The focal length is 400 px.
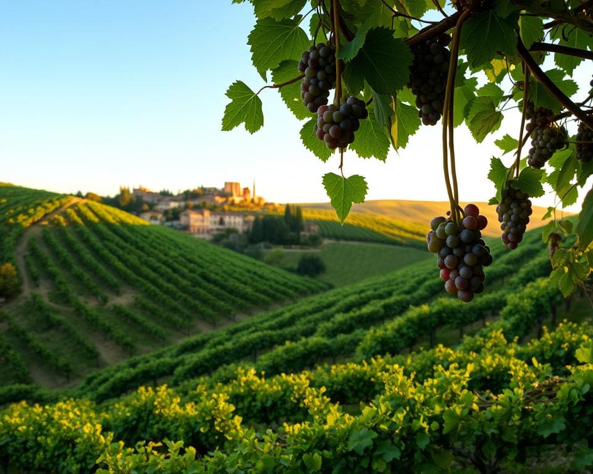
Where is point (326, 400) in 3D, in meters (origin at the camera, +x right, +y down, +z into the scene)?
(0.44, 2.43, 5.87)

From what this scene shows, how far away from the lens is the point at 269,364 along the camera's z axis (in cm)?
1347

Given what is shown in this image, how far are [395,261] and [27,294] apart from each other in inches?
2053

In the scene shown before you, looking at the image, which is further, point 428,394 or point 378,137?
point 428,394

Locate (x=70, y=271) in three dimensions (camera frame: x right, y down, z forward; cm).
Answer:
(-2331, 353, 4081)

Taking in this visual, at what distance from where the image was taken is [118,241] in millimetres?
49531

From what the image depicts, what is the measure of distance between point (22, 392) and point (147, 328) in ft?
38.0

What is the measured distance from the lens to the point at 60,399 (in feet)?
66.1

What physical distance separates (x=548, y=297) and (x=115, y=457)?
1232 cm

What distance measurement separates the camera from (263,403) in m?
7.77

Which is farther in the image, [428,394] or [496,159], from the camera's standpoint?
[428,394]

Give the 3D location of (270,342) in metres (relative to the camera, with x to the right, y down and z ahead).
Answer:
(-1.32, 5.28, 19.88)

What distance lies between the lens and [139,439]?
8.27 meters

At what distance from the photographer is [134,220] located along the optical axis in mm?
63281

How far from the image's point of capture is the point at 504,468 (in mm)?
4855

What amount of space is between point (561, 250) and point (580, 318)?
497 inches

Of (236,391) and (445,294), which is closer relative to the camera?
(236,391)

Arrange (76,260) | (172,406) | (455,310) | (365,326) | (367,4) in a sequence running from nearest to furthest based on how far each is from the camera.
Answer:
(367,4) < (172,406) < (455,310) < (365,326) < (76,260)

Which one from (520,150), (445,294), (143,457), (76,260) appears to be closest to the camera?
(520,150)

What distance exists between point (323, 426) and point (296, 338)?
1675cm

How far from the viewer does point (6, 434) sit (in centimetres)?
839

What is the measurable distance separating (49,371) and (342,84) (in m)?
32.7

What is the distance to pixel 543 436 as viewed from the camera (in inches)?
135
